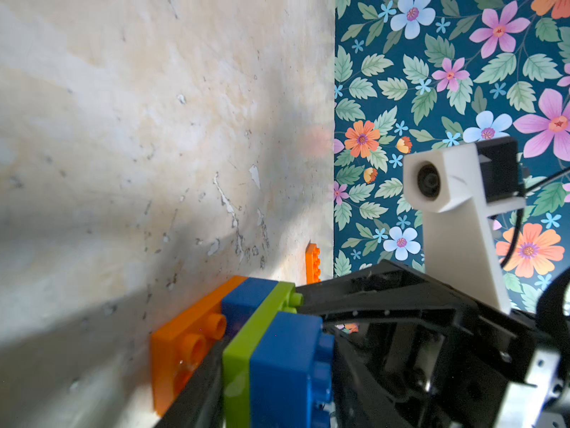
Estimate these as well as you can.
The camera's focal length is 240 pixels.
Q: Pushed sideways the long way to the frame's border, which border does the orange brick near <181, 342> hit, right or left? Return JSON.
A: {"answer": "right"}
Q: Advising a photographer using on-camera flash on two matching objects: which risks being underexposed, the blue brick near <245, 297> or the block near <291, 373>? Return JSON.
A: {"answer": "the blue brick"}
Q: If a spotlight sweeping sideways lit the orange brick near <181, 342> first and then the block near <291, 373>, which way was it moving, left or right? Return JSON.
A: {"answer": "right"}
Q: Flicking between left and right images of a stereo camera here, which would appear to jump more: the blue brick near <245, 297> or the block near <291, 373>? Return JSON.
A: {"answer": "the block"}
